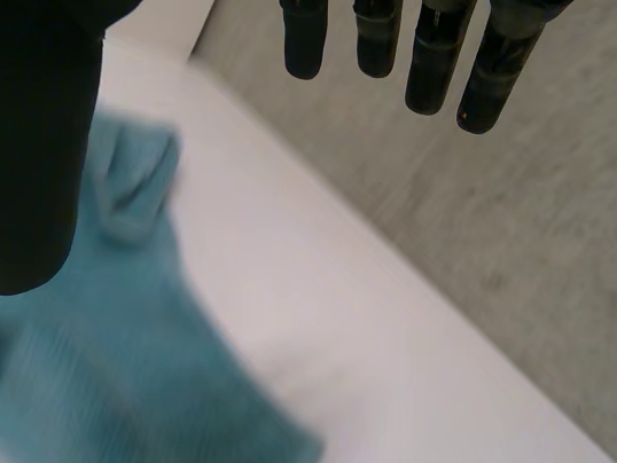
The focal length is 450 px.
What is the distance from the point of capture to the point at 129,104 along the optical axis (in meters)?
0.668

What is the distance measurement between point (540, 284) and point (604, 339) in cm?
9.9

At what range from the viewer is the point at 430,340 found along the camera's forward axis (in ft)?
1.962

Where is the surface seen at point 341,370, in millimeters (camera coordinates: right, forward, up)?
(34, 478, -147)

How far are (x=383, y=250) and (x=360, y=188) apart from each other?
4.80 inches

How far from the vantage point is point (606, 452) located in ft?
1.971

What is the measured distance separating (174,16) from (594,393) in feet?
3.169

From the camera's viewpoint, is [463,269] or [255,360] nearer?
[255,360]

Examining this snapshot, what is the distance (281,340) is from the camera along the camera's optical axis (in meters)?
0.468

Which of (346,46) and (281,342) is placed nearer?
(281,342)

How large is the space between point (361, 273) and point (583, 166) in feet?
1.045

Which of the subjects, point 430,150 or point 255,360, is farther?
point 430,150

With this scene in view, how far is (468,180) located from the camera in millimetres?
684

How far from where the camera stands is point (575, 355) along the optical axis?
2.024ft

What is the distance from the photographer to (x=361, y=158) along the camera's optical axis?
0.783 m

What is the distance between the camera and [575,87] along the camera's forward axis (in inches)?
23.58

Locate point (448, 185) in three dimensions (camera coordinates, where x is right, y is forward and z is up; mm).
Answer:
(214, 700, 71)

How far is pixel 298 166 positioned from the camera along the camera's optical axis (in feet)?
2.707

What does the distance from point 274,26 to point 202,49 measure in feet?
0.683

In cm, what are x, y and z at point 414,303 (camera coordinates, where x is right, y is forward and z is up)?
(15.1, 65.1, -10.2)

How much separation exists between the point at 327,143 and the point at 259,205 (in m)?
0.241
